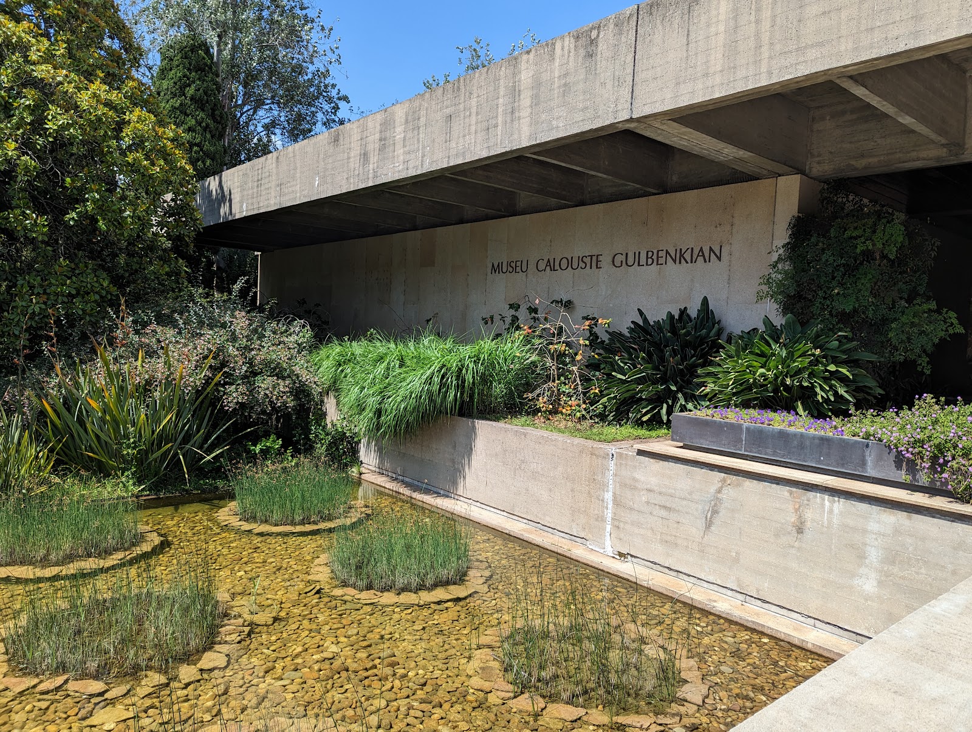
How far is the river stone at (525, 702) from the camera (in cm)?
316.4
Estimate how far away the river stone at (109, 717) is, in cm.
294.9
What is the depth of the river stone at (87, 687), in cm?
316.2
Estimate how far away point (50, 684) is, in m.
3.182
